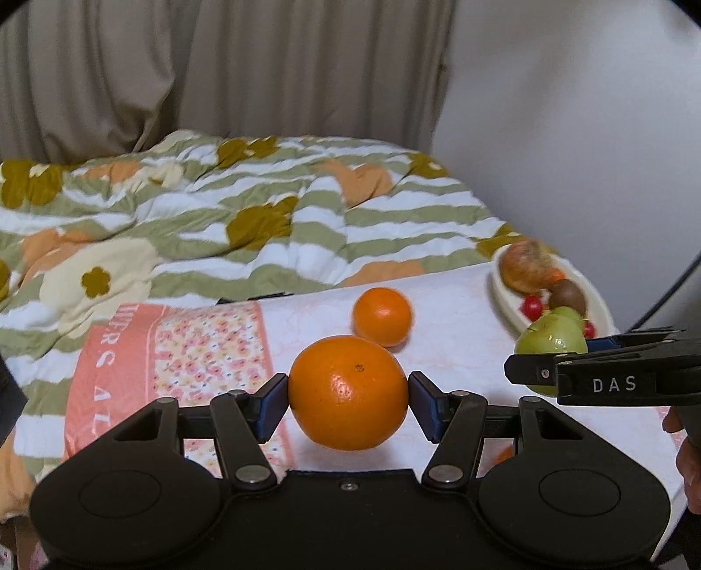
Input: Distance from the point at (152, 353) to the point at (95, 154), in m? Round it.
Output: Roughly 1.14m
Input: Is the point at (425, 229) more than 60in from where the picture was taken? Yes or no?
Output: No
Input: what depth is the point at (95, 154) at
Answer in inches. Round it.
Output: Roughly 33in
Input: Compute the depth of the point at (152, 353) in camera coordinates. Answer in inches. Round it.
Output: Roughly 10in
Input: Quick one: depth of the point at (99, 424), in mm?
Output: Roughly 195mm
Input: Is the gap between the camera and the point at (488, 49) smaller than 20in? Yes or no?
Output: No
